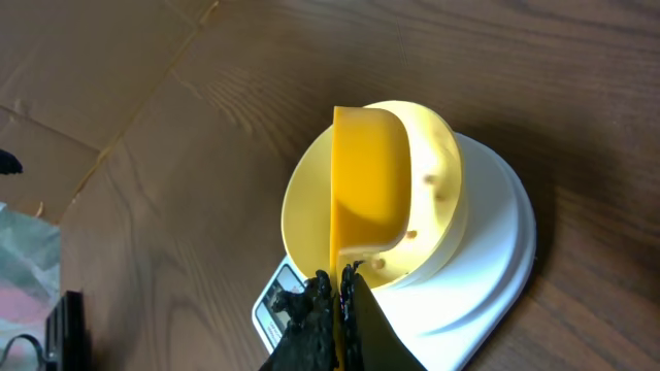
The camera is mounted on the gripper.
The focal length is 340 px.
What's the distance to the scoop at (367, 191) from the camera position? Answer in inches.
4 inches.
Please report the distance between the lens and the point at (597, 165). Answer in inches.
8 inches.
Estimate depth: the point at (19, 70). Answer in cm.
66 centimeters.
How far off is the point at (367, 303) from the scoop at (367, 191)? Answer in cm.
4 centimeters.
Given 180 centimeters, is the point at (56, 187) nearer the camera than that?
Yes.
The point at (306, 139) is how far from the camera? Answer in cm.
38 centimeters.
